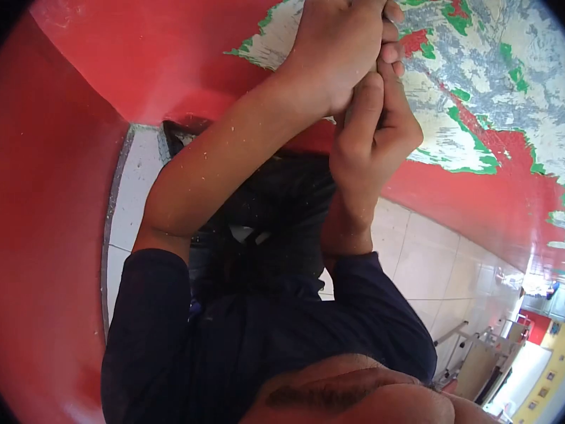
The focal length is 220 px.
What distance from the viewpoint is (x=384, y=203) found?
0.917 m

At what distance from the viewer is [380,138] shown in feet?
0.472

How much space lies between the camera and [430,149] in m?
0.347

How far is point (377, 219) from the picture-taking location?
90.4cm

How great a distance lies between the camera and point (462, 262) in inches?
49.21

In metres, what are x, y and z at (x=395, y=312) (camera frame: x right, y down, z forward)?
(0.143, 0.126, 0.225)

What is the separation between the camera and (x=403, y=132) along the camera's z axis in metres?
0.135

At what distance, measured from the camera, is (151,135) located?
64.1cm

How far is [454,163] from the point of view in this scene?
345 mm

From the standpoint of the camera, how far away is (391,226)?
0.942 metres

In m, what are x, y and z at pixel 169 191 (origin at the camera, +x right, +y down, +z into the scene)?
(-0.113, -0.021, 0.197)

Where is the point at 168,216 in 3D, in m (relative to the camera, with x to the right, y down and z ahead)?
(-0.121, 0.004, 0.208)
